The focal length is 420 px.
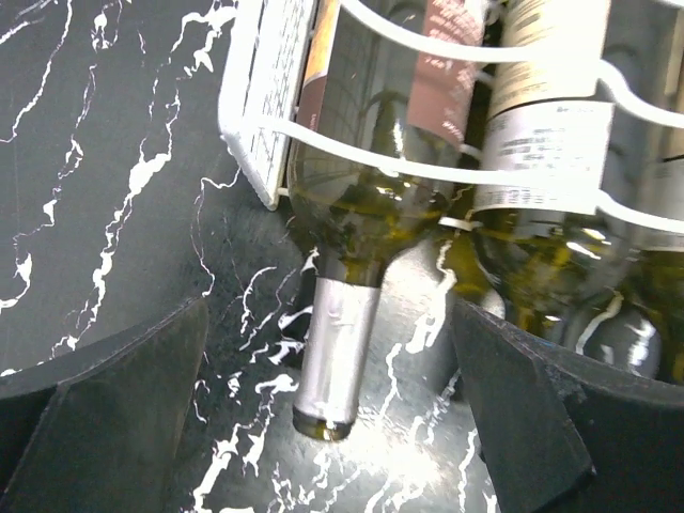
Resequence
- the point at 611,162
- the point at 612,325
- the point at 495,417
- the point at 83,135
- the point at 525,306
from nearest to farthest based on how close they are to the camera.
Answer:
the point at 495,417
the point at 611,162
the point at 525,306
the point at 83,135
the point at 612,325

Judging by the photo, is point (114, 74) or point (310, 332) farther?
point (114, 74)

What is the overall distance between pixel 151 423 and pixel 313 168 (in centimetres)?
11.3

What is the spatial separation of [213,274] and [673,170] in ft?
0.779

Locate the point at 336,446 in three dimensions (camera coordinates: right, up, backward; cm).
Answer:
(0.1, -10.4, -23.3)

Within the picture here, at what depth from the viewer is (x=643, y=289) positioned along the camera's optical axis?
21.4 cm

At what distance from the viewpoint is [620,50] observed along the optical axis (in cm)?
16.9

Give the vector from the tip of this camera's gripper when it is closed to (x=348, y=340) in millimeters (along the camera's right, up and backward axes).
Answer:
(8, -15, -25)

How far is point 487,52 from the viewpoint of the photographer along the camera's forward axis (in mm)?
165

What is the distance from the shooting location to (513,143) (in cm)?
18.0

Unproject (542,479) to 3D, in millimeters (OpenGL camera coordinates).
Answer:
(44, -46, -87)

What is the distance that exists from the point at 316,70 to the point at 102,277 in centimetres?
15.5

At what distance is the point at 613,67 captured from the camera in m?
0.167

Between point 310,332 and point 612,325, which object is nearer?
point 310,332

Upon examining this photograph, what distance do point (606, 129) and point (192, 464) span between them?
0.254 m

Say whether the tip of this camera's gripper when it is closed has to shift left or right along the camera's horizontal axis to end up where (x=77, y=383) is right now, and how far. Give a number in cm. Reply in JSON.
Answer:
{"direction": "left", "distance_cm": 4.5}

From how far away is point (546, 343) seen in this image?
0.103 m

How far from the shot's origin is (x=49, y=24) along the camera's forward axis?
0.728 feet

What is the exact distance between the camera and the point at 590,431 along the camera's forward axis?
2.79 inches

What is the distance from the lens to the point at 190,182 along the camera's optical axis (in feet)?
0.747

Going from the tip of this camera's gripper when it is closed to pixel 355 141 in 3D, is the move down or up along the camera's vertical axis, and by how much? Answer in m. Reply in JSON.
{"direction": "up", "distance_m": 0.064}

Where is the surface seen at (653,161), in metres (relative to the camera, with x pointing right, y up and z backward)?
(0.137, 0.042, -0.178)

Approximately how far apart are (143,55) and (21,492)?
0.226 meters

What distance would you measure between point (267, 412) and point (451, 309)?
11.8 cm

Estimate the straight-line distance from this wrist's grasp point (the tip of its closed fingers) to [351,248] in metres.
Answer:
0.035

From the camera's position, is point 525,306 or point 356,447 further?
point 356,447

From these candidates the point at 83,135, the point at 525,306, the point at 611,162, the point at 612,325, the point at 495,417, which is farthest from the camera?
the point at 612,325
